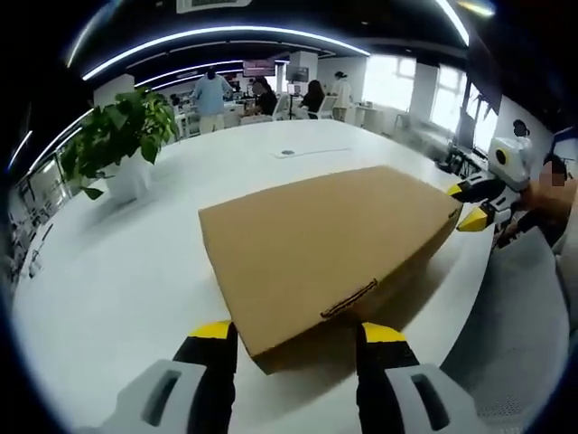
How long would a straight line from the point at (223, 80) to the point at (347, 106) be?
Options: 3.211 m | 2.258 m
2.258 m

Looking from the camera, how much further away is the point at (347, 106) than the point at (404, 247)?
Options: 3.942 m | 2.790 m
2.790 m

depth check: the point at (281, 208) vs the point at (388, 160), which is farther
Options: the point at (388, 160) | the point at (281, 208)
the point at (388, 160)

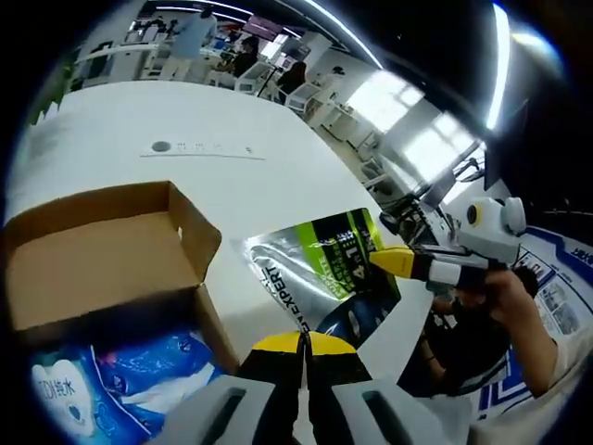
How long would a straight line from the point at (145, 309) to the point at (220, 268) be?
Options: 0.236 m | 0.419 m | 0.133 m
0.133 m

Looking from the camera, how much further away is the point at (220, 268) than the point at (189, 342)?
Options: 0.341 m | 0.148 m | 0.097 m | 0.225 m
0.097 m

depth check: the point at (245, 139) vs the point at (348, 147), which is farther
Options: the point at (348, 147) | the point at (245, 139)
the point at (348, 147)

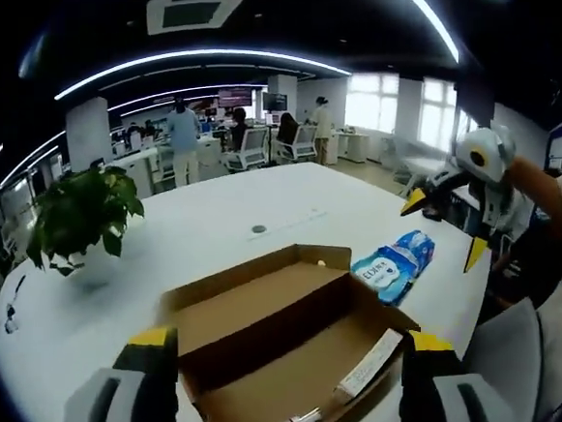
How long would a straight line from the point at (418, 122) to the point at (301, 316) be?
Options: 4.710 m | 2.637 m
4.710 m

depth check: the point at (301, 316) vs the point at (418, 122), which is farther
Options: the point at (418, 122) | the point at (301, 316)
the point at (418, 122)

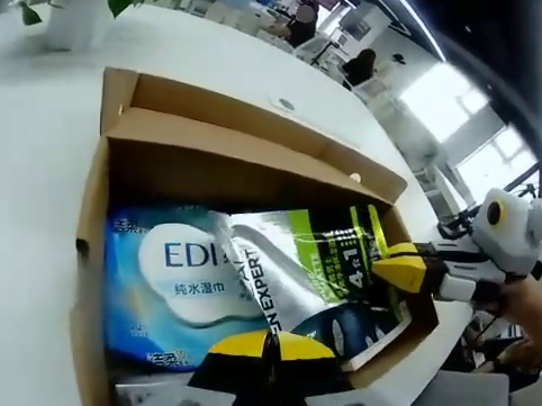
How long would a straight line from the point at (396, 63) to the point at (432, 244) be?
Options: 0.950 m | 1.836 m | 6.855 m | 3.548 m
3.548 m

depth check: the point at (432, 244) vs the point at (180, 331), which is farther
Options: the point at (432, 244) | the point at (180, 331)
the point at (432, 244)

